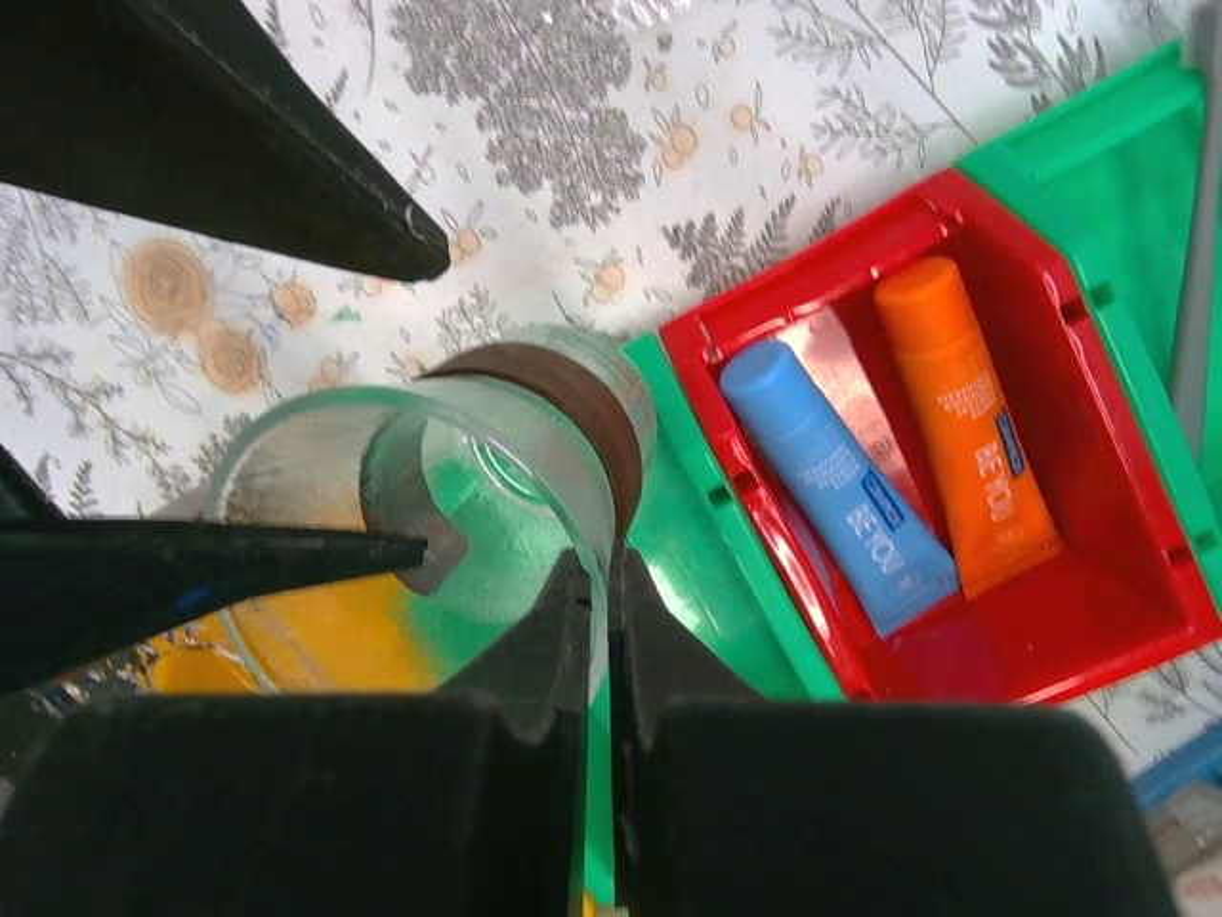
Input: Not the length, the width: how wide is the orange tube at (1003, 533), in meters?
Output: About 0.030 meters across.
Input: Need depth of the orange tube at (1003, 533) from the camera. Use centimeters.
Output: The orange tube at (1003, 533) sits about 30.4 centimeters away.
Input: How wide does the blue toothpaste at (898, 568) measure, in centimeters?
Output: 3.1 centimeters, roughly.
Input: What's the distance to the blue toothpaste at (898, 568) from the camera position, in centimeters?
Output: I'd estimate 30.6 centimeters.
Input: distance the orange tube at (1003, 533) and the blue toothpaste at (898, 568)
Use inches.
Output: Around 1.8 inches, point to point.
